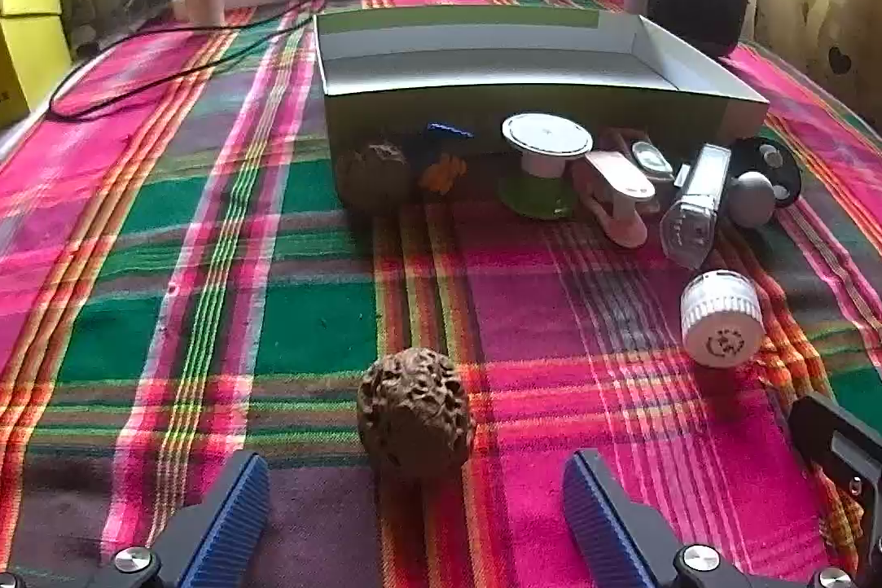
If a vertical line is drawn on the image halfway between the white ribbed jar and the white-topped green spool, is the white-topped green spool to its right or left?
left
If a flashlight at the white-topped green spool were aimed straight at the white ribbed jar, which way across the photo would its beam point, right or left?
right
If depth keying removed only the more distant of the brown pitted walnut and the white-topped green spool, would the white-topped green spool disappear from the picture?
yes
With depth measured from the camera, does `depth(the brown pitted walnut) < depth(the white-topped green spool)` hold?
yes
